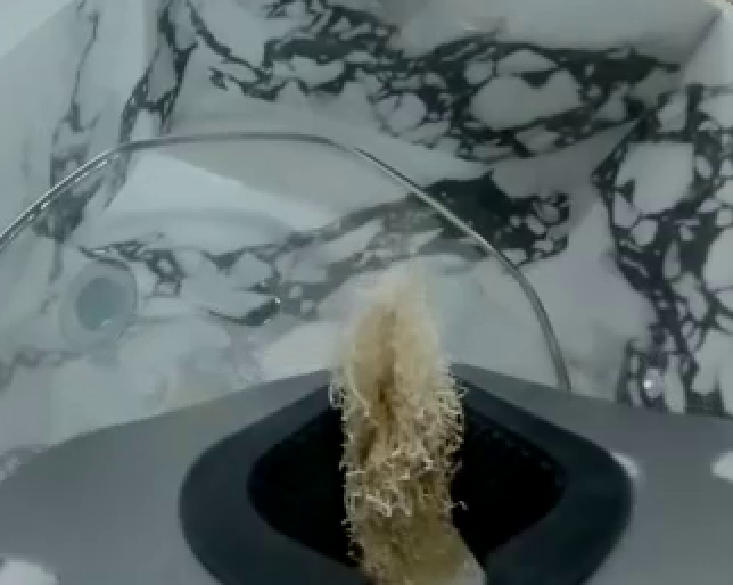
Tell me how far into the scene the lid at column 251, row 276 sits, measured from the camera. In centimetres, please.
20.2 cm

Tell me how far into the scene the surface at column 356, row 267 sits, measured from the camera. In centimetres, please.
20.4 cm

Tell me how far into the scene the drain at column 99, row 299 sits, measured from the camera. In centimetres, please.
19.5 cm

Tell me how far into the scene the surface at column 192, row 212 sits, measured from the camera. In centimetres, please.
21.4 cm

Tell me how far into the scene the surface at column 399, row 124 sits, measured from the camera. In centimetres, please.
21.7 cm

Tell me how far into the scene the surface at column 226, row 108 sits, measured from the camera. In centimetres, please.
24.2 cm

